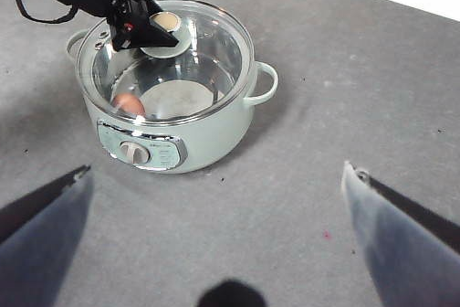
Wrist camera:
[request] Please say distance from gripper finger tip until the pot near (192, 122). (Unit: cm)
[reply] 36.1 centimetres.
